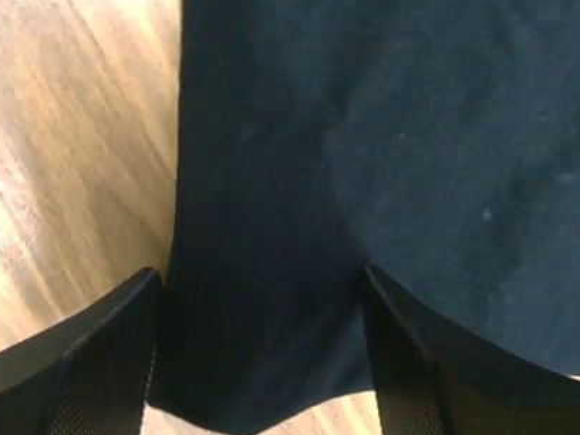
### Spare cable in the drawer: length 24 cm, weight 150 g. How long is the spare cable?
The spare cable is 24 cm long.

### For alignment with the black shirt at 461,74, what lateral step should the arm take, in cm? Answer in JSON. Positive means right.
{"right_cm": 5.6}

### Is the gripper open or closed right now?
The gripper is open, with a clear gap between its two fingers.

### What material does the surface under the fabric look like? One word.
Wood

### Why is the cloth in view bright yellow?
It isn't yellow, it's dark navy or black.

### How far forward along the gripper's axis does the black shirt at 461,74 sit relative to the gripper's fingertips, in cm? Answer in JSON.
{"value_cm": 4.6}

